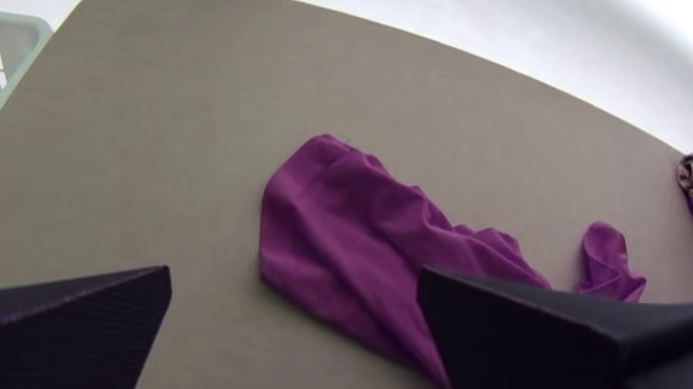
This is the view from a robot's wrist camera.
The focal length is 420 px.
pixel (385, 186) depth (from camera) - 12.4 in
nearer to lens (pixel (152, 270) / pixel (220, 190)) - Pixel (152, 270)
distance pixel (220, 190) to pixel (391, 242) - 5.2 in
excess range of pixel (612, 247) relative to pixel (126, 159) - 3.4 in
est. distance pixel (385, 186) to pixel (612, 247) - 10.6 in
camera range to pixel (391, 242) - 12.0 in
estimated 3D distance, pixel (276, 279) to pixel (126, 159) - 5.8 in
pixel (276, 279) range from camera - 10.6 in
